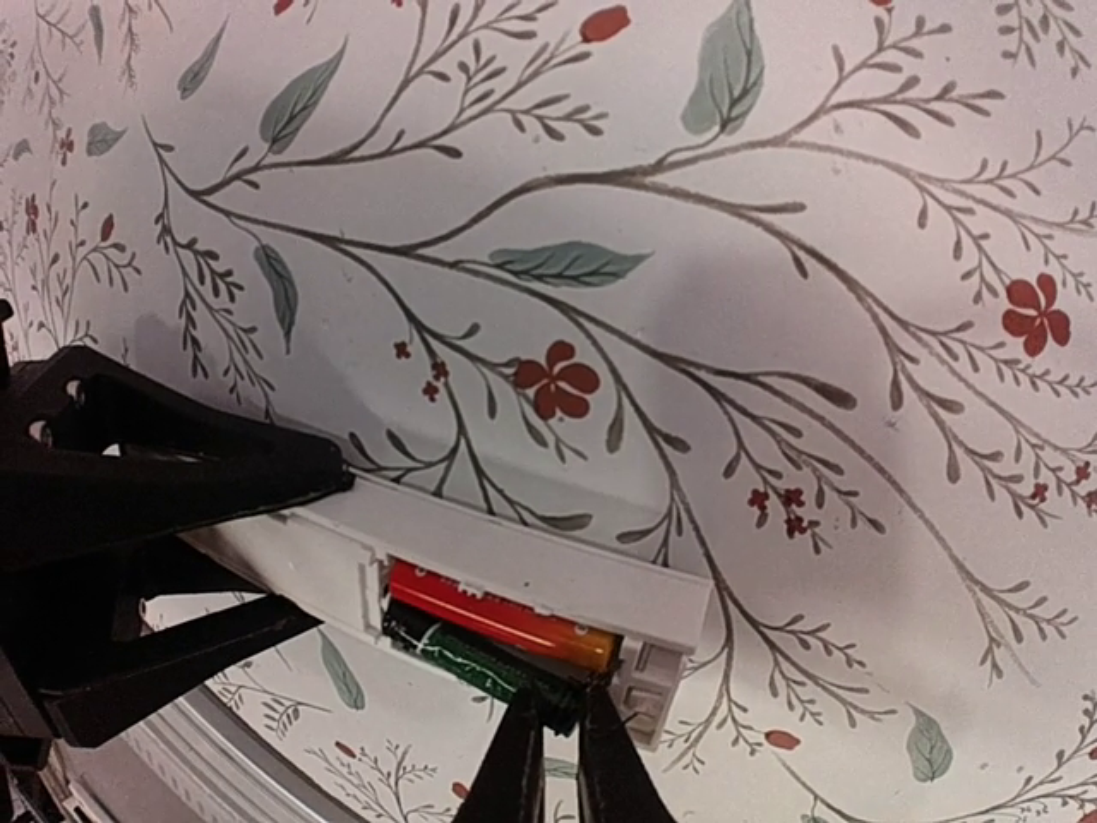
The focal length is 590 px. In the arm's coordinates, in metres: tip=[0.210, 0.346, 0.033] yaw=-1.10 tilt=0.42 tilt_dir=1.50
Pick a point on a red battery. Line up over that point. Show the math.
Red battery: at (545, 635)
Going straight down, the gripper lands at: (561, 702)
Error right in the image ≈ -0.003 m
Error up in the image ≈ 0.013 m
Image right, in the arm's axes = (cos(yaw), sin(yaw)) = (cos(-1.10), sin(-1.10)) = (0.454, -0.891)
Image up, in the arm's axes = (-sin(yaw), cos(yaw)) = (0.891, 0.454)
Move = error right × image right + error up × image up = -0.003 × (0.454, -0.891) + 0.013 × (0.891, 0.454) = (0.010, 0.009) m
Target = tip + move = (0.210, 0.346) + (0.010, 0.009) = (0.220, 0.355) m
Distance to move = √(0.010² + 0.009²) = 0.013 m
Lined up already (within 0.02 m)? 0.013 < 0.02, so yes
